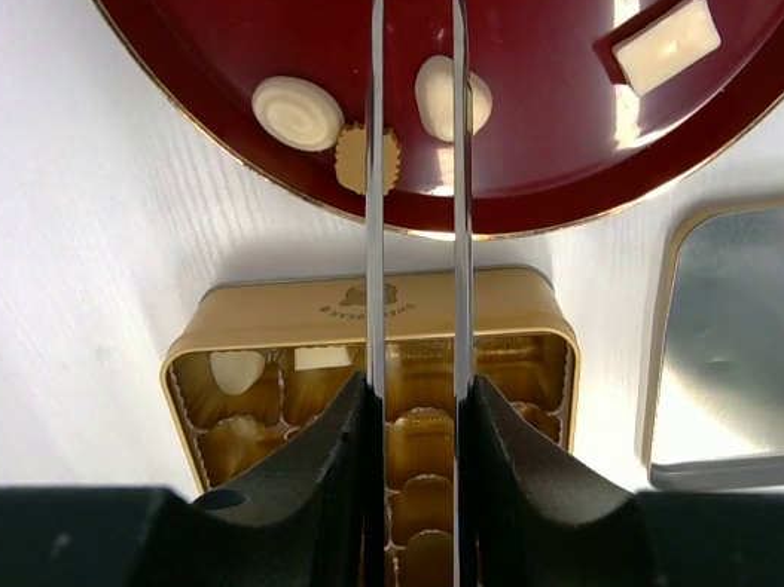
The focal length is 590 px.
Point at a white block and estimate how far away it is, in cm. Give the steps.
Position in the image: (671, 45)
Opposite edges: (655, 23), (685, 69)
Size in the image = sqrt((685 - 655)^2 + (69 - 23)^2) = 55 px
True size: about 2.2 cm
Distance from the camera = focal length * true size / size in the image = 590 * 2.2 / 55 = 23.6 cm
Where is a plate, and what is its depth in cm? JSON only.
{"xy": [572, 149], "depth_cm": 25.8}
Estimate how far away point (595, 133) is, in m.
0.255
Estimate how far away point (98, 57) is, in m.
0.236
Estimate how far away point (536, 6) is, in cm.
23.1
